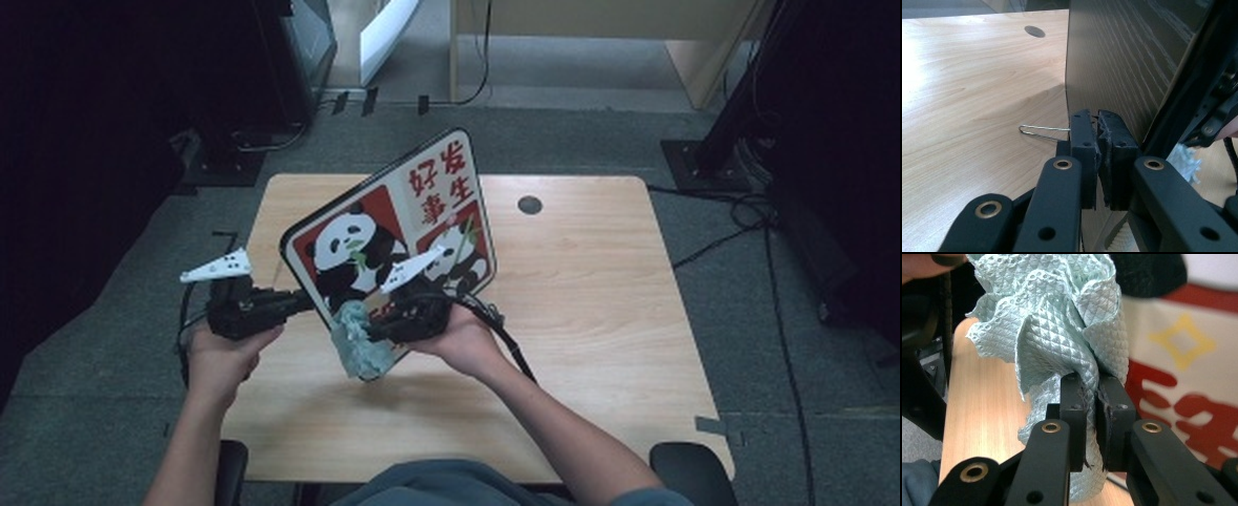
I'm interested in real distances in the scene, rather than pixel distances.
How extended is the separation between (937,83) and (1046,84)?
16.8 cm

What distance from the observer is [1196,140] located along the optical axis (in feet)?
0.56

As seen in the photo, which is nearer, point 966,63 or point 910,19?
point 966,63

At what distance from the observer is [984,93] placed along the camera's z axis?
0.33 metres

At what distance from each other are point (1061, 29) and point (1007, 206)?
58.3 centimetres

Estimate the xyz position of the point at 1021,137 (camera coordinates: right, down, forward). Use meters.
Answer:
(-0.065, 0.016, 0.304)

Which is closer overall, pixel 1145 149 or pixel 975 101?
pixel 1145 149

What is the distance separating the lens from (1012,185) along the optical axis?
255mm

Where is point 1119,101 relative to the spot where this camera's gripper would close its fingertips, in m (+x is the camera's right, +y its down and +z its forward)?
(0.016, -0.015, 0.011)

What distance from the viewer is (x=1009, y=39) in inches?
18.04

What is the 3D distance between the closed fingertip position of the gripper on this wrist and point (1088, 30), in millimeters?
145

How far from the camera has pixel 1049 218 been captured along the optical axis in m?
0.05

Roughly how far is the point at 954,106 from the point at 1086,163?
0.27 metres

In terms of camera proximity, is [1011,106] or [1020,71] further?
[1020,71]

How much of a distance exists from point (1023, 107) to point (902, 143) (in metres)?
0.16

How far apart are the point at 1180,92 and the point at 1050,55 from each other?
43.4 cm

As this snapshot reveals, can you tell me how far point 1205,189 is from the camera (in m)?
0.37

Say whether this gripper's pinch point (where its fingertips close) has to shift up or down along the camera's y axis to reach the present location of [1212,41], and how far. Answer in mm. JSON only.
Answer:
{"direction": "up", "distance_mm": 23}

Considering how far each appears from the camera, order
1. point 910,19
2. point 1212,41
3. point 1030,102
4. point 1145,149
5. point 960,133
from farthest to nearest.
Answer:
point 910,19
point 1030,102
point 960,133
point 1145,149
point 1212,41

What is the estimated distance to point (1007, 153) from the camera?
28.0 centimetres

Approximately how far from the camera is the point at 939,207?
0.701 feet

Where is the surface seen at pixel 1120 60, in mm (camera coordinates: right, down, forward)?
(26, -34, 118)

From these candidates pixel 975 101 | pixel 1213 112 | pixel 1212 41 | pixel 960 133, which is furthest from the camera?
pixel 975 101

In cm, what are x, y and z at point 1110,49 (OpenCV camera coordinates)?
(2.6, -4.9, 14.7)

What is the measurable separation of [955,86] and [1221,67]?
333 millimetres

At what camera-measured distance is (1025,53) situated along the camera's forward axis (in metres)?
0.45

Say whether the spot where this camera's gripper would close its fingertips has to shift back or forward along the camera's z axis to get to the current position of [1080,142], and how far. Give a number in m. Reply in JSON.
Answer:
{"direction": "back", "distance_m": 0.027}
